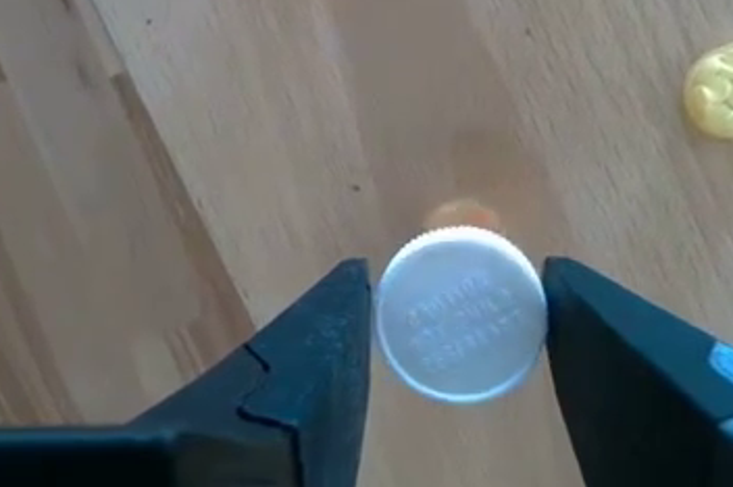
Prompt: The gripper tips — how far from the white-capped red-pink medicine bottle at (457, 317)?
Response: approximately 12 mm

